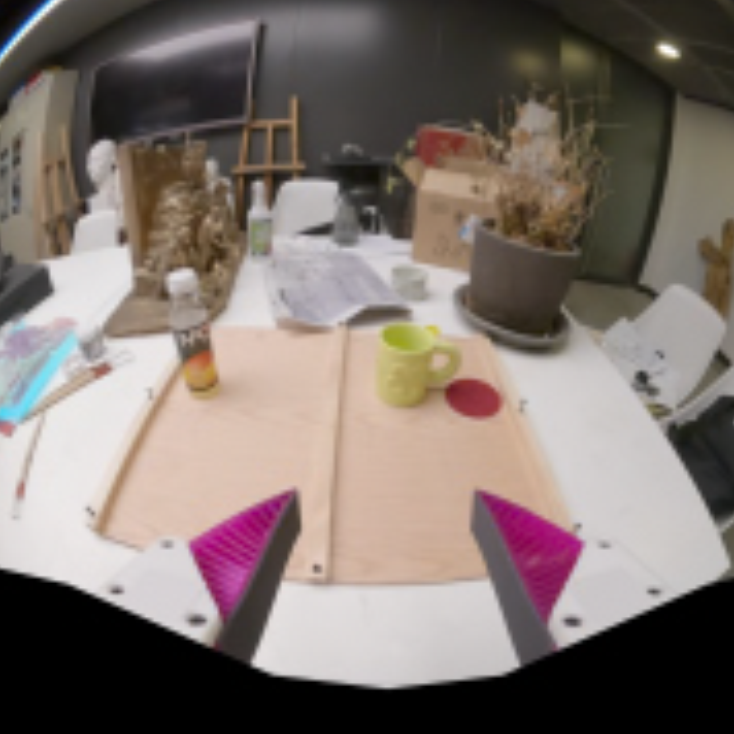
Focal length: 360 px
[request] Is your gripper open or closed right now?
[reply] It's open.
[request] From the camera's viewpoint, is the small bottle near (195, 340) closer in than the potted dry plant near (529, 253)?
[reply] yes
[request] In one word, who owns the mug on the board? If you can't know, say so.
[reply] Unknown
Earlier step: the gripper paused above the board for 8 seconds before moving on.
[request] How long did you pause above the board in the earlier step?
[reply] 8 seconds
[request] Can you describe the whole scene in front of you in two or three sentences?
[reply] I'm looking at a white table with a light wooden board on it, holding a mug, a drink bottle and a flat red disc. Around the board are papers, brushes, a small cup, a cardboard box and a large pot of dried plants. Behind the table are white chairs, easels, a pale bust and a dark wall with a big screen.
